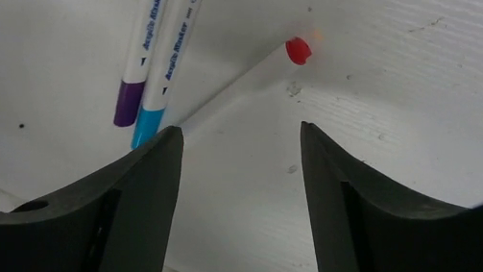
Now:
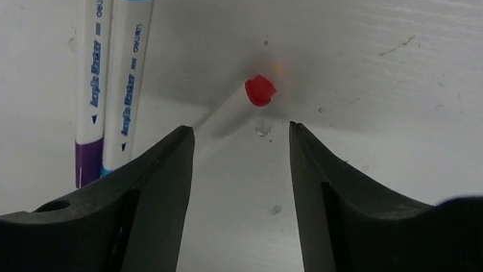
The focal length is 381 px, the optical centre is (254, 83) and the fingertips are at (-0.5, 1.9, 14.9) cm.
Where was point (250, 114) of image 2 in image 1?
[283, 74]
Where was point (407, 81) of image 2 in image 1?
[431, 58]
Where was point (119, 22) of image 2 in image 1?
out of view
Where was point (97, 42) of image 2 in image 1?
out of view
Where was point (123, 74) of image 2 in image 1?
[178, 22]
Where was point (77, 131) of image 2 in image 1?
[125, 70]
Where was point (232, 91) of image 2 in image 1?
[272, 49]
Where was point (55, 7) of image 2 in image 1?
out of view
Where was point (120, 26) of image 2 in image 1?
out of view
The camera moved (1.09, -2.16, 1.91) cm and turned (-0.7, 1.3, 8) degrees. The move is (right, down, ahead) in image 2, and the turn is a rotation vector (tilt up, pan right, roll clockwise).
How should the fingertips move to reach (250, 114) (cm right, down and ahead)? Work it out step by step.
In image 1: (283, 74)
Lens distortion: small
With the camera's turn undone = (283, 74) rotated by (0.7, -1.3, -8) degrees = (273, 66)
Shift in y = 66 - 114 = -48 px
Pixels from centre = 66 - 83 = -17 px
Depth = (focal length * move down - pixels from centre * move ahead) / shift = (381 * (-2.16) - (-17) * 1.91) / (-48) = (-822.96 - (-32.47)) / (-48) = -790.49 / (-48) = 16.5 cm
Right of the camera = (x - centre x) * depth / focal length = (250 - 254) * 16.5 / 381 = -0.2 cm
Down from the camera = (y - centre y) * depth / focal length = (114 - 83) * 16.5 / 381 = 1.3 cm
Offset = (right, down, depth) - fingertips = (-0.2, 1.3, 16.5) - (-0.5, 1.9, 14.9) = (0.3, -0.6, 1.6) cm
If I closed now, would that point be between the fingertips? maybe
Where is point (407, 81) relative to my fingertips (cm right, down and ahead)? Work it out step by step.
In image 1: (431, 58)
Lens distortion: small
With the camera's turn undone = (431, 58) rotated by (0.7, -1.3, -8) degrees = (415, 30)
Shift in y = 30 - 81 = -51 px
Pixels from centre = 30 - 83 = -53 px
Depth = (focal length * move down - pixels from centre * move ahead) / shift = (381 * (-2.16) - (-53) * 1.91) / (-51) = (-822.96 - (-101.23)) / (-51) = -721.73 / (-51) = 14.2 cm
Right of the camera = (x - centre x) * depth / focal length = (407 - 254) * 14.2 / 381 = 5.7 cm
Down from the camera = (y - centre y) * depth / focal length = (81 - 83) * 14.2 / 381 = -0.1 cm
Offset = (right, down, depth) - fingertips = (5.7, -0.1, 14.2) - (-0.5, 1.9, 14.9) = (6.2, -2.0, -0.7) cm
If I closed now, would that point be between the fingertips? no
